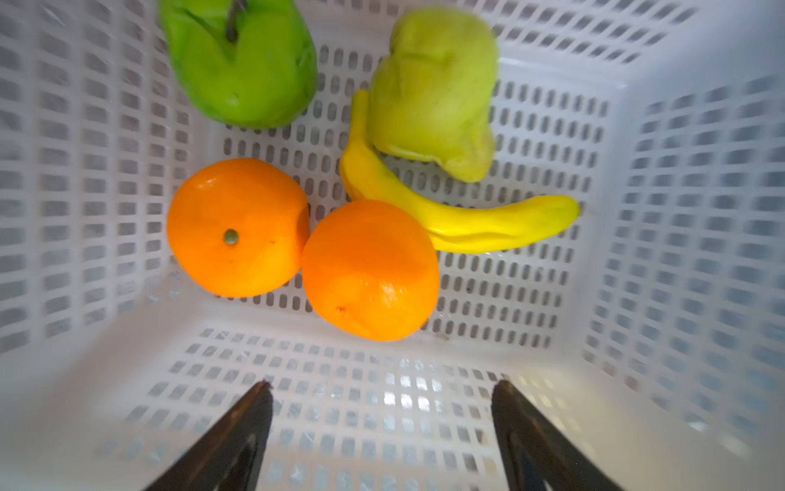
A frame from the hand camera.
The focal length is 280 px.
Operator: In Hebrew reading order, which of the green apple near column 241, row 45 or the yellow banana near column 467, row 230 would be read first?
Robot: The yellow banana
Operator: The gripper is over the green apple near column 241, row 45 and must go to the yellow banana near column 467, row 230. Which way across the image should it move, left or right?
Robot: Right
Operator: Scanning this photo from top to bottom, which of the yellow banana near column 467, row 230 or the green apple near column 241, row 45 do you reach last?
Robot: The yellow banana
